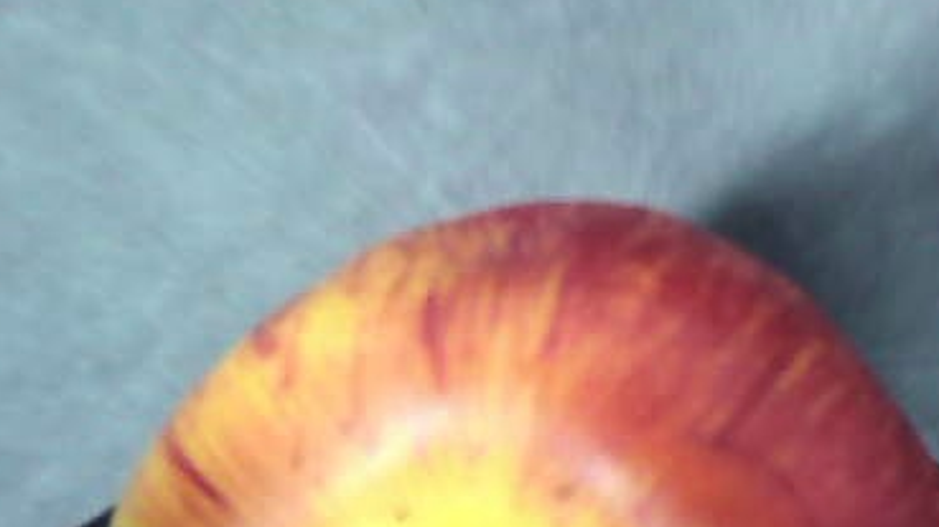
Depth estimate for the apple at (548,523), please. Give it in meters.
About 0.077 m.

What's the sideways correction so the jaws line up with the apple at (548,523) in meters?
Maybe 0.001 m to the left.

